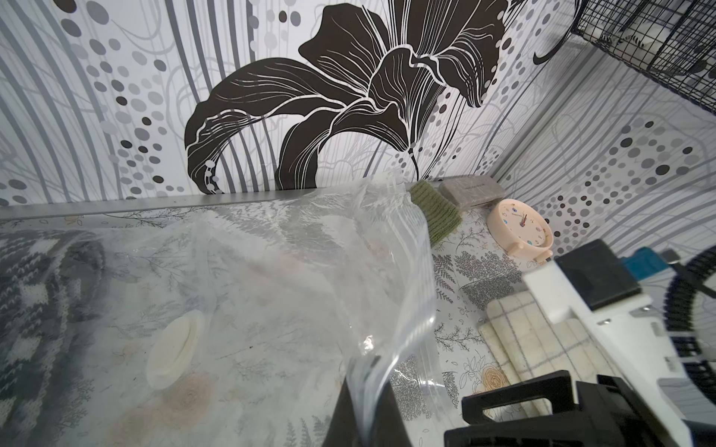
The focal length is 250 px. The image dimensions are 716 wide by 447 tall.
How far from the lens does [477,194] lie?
0.530 metres

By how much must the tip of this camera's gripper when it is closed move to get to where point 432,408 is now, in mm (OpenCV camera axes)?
(83, 156, 207)

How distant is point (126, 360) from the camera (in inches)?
9.92

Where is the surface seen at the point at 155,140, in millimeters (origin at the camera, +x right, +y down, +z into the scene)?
(-270, -103, 328)

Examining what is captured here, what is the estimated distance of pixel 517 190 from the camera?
0.632m

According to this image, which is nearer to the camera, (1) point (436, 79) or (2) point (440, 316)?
(2) point (440, 316)

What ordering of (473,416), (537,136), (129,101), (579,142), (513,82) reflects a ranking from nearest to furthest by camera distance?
(473,416)
(129,101)
(513,82)
(579,142)
(537,136)

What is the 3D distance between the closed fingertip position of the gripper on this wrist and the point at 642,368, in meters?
0.140

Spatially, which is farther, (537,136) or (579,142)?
(537,136)

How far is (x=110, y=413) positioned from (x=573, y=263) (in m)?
0.384

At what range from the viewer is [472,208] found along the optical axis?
54.5cm

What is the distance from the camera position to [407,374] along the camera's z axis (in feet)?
1.040

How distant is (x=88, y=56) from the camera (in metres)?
0.252

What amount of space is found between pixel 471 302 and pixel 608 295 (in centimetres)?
29.2

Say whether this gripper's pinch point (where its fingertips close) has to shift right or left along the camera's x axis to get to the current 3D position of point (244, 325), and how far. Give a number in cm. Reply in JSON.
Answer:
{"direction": "left", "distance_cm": 13.9}

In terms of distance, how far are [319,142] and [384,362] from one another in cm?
38.1

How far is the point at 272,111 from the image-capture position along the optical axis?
0.355 meters

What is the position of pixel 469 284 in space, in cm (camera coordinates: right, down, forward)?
(18.2, 9.4, 42.8)

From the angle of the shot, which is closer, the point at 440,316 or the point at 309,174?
the point at 440,316

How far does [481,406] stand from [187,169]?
44.1 cm

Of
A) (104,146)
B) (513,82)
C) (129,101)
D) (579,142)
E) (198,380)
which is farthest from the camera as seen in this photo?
(579,142)

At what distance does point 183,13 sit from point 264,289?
0.293m

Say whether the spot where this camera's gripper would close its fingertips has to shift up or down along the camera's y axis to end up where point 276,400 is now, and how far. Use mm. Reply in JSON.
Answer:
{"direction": "down", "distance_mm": 124}

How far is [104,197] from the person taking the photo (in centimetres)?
35.5

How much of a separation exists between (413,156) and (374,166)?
86 millimetres

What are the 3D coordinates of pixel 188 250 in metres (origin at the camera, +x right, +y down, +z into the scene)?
(-0.229, 0.032, 0.332)

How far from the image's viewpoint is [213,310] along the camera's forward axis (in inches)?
11.79
